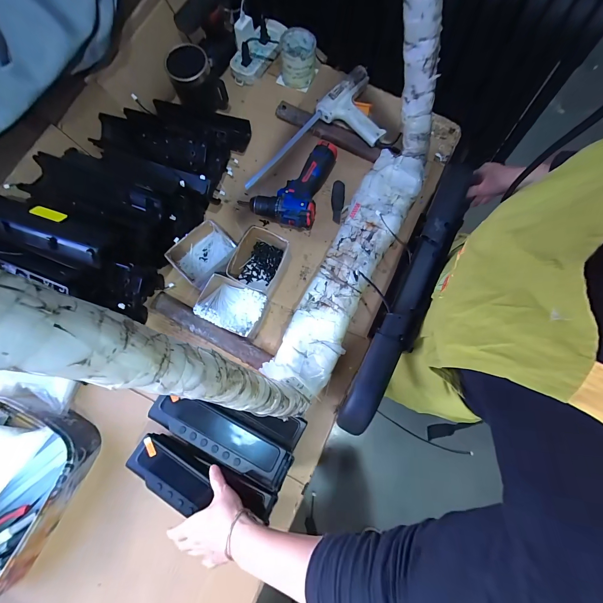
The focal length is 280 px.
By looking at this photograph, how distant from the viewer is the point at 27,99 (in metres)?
0.516

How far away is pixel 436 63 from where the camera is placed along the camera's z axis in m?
0.450

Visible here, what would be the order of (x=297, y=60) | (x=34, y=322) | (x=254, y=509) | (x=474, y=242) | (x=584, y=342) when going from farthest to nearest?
(x=297, y=60)
(x=254, y=509)
(x=474, y=242)
(x=584, y=342)
(x=34, y=322)

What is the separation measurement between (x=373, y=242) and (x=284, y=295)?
0.216m

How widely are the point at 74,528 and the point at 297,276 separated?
0.653m

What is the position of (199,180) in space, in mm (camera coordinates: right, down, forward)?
(-211, -250, 583)

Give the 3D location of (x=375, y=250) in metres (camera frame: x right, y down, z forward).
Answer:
(0.151, -0.104, 0.575)

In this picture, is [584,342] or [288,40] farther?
[288,40]

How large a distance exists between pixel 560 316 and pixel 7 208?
0.773 metres

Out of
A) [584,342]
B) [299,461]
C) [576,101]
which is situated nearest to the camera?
[584,342]

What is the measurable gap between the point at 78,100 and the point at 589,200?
88.7 cm

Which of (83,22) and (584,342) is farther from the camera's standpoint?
(83,22)

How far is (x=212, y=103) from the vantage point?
0.713 meters

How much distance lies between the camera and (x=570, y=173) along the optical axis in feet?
0.774

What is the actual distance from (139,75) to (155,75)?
4.0 centimetres

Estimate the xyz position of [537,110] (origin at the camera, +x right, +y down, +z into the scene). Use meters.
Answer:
(0.668, -0.539, 0.797)

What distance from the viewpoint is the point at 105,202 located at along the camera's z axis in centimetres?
53.0

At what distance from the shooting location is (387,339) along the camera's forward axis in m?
0.436

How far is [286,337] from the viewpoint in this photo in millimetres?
545

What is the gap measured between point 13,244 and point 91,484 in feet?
1.553

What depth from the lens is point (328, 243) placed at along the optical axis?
63.9 centimetres

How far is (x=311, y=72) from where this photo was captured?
711 mm

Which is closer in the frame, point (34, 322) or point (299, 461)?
point (34, 322)
